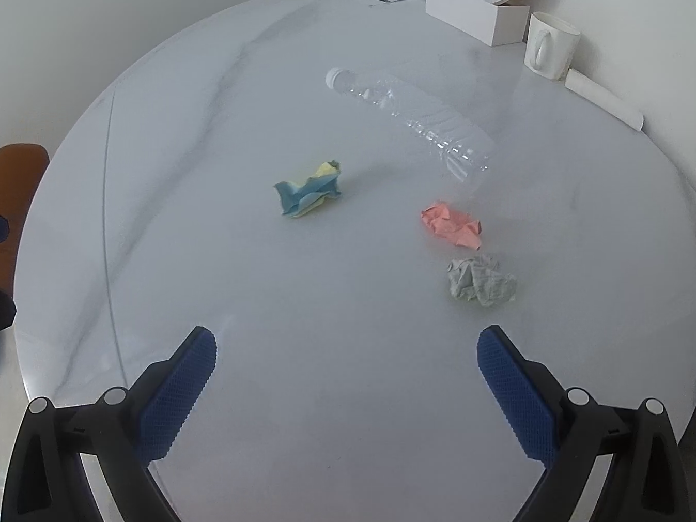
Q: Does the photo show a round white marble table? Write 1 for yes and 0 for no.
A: 1
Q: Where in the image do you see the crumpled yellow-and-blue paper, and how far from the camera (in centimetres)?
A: <308, 190>, 29 centimetres
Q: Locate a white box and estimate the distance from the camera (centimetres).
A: <475, 16>, 44 centimetres
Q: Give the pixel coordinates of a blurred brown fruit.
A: No blurred brown fruit visible.
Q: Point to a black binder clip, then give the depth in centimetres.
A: Not found.
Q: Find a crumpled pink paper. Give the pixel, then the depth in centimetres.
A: <452, 224>, 26 centimetres
